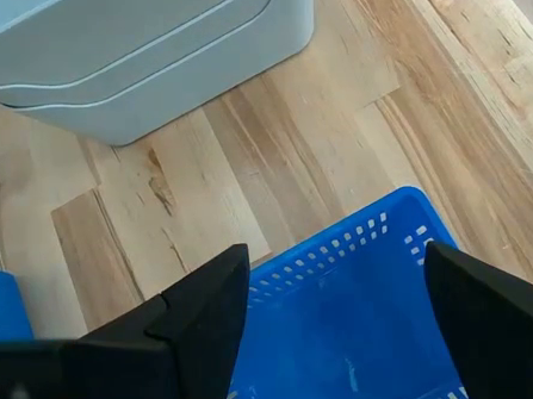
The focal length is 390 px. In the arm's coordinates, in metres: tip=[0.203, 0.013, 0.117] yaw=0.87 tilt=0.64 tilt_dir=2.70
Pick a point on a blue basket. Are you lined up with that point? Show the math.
Blue basket: pixel (342, 344)
Spot straight below the gripper: (361, 276)
Gap right in the picture ≈ -0.012 m
Gap up in the picture ≈ -0.040 m
Picture right, in the arm's axes = (cos(yaw), sin(yaw)) = (cos(0.87), sin(0.87)) = (0.645, 0.764)
Picture up, in the arm's axes = (-sin(yaw), cos(yaw)) = (-0.764, 0.645)
Move = gap right × picture right + gap up × picture up = -0.012 × (0.645, 0.764) + (-0.040) × (-0.764, 0.645) = (0.023, -0.035) m
Target = tip + move = (0.203, 0.013) + (0.023, -0.035) = (0.226, -0.022) m
Distance to move = √(0.023² + (-0.035)²) = 0.042 m
Lined up (within 0.02 m)? 0.042 ≥ 0.02, so no
